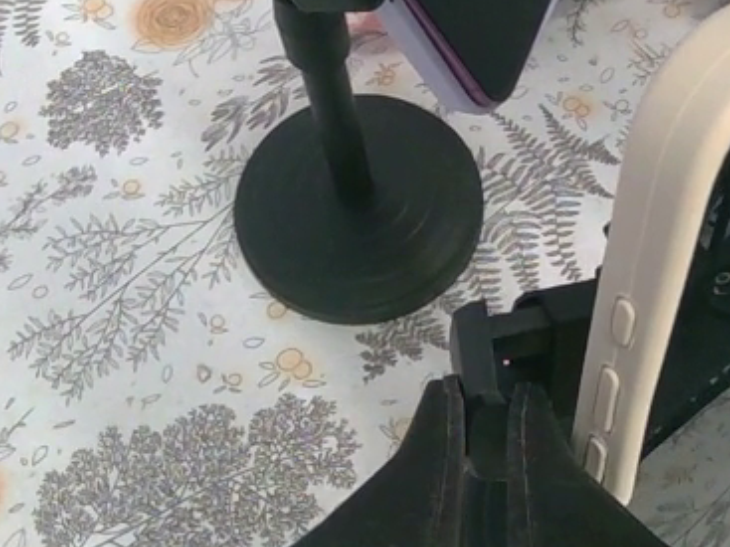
Distance of the surface at (106, 476) from camera < 20 centimetres? nope
Estimate the camera's range to the surface at (657, 291). Use a full sentence. From the viewpoint of this photo, the surface at (657, 291) is 9.2 centimetres away.
Let me check the distance from the surface at (651, 60) to the surface at (106, 476). Use a full sentence. The surface at (651, 60) and the surface at (106, 476) are 31.5 centimetres apart.
